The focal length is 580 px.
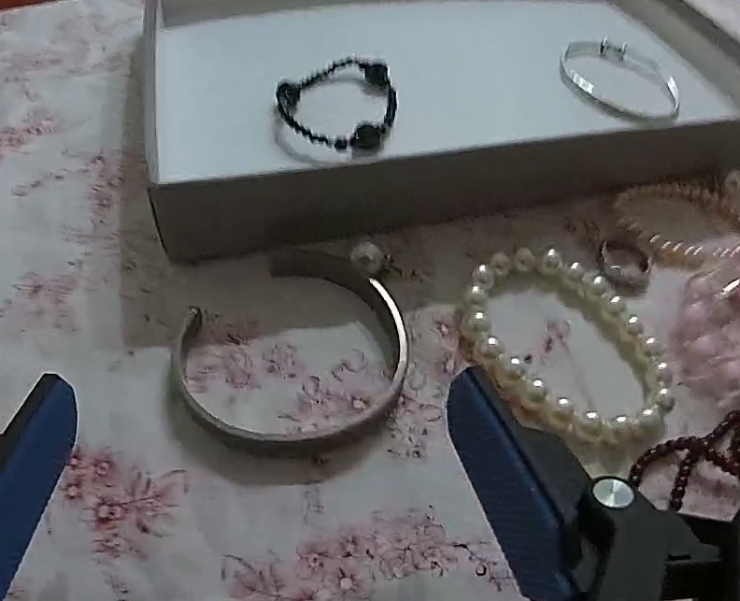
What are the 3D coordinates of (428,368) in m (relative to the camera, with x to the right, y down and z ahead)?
(0.017, 0.020, 0.166)

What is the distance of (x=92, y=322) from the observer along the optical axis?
164mm

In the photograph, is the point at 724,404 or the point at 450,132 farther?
the point at 450,132

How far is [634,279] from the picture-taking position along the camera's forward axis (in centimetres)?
19.0

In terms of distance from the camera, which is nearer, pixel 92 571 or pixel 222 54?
pixel 92 571

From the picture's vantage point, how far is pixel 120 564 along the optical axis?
12.2 centimetres

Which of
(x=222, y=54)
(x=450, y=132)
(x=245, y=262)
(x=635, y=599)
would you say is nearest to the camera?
(x=635, y=599)

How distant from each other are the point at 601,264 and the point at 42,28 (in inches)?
13.15

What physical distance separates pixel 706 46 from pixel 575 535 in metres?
0.333

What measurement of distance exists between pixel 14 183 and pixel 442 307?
0.173 metres

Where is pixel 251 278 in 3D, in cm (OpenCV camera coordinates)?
(-3.7, -0.7, 18.1)

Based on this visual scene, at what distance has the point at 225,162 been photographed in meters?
0.213

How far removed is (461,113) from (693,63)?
0.187m

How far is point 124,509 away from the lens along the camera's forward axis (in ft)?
0.430

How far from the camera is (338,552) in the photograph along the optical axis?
13.2 centimetres

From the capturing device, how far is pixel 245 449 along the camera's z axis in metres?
0.146

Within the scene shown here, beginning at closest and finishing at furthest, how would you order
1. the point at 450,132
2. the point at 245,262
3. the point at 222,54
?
the point at 245,262 < the point at 450,132 < the point at 222,54

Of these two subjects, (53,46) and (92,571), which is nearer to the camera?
(92,571)

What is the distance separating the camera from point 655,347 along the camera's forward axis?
168 millimetres

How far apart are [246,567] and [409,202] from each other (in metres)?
0.121

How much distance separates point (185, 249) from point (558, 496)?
136 millimetres

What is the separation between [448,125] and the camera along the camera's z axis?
9.35 inches

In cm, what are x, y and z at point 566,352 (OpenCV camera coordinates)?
(6.2, 1.7, 17.3)
